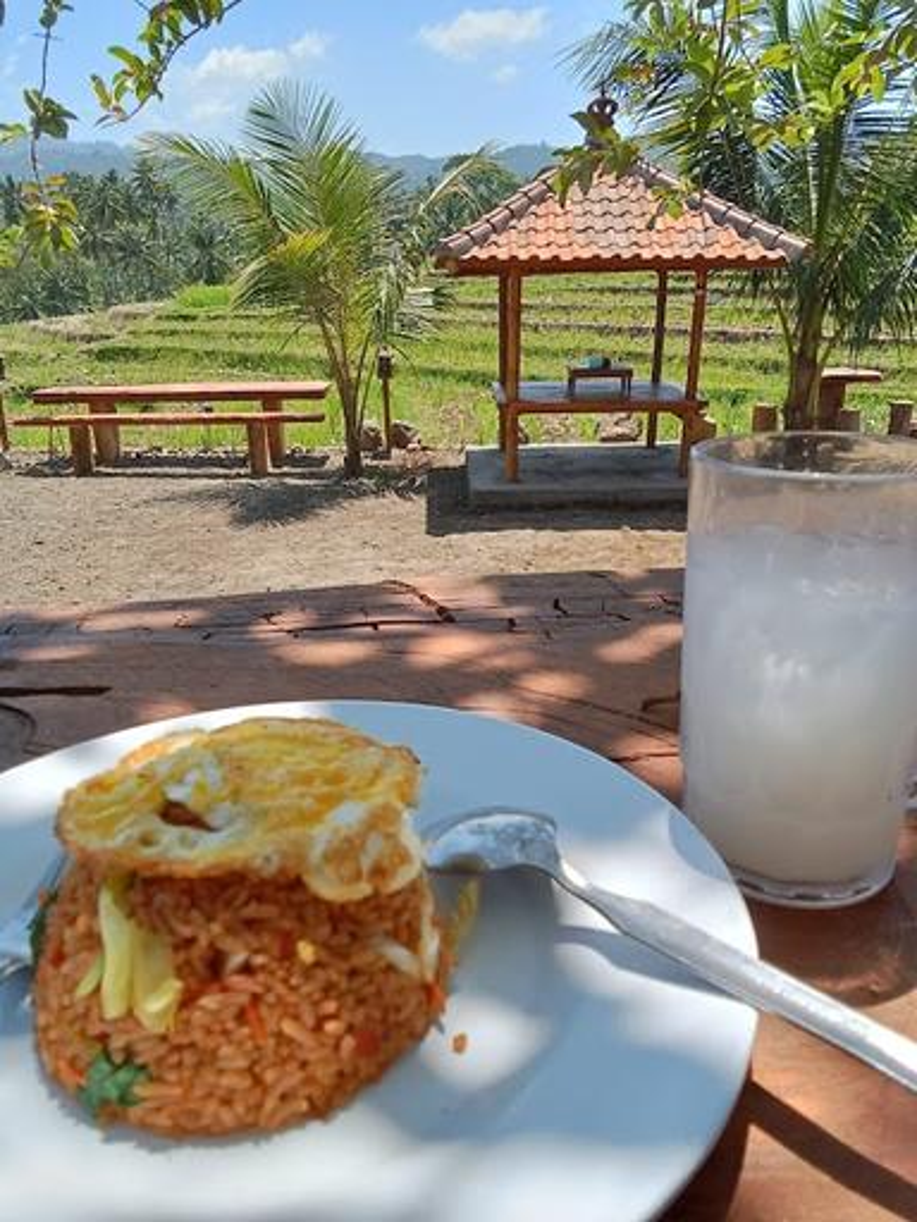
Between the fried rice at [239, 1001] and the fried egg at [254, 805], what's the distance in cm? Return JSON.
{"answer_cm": 5.3}

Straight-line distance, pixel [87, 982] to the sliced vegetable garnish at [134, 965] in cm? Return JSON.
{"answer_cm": 1.3}

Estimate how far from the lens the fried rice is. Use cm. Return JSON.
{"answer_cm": 39.9}

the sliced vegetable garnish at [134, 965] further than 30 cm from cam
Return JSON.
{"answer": true}

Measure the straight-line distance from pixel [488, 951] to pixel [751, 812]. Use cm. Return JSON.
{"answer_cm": 10.5}

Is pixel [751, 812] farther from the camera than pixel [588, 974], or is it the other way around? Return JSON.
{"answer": "pixel [751, 812]"}

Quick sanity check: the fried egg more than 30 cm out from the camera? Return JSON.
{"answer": true}

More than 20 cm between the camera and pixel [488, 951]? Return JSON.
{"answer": true}

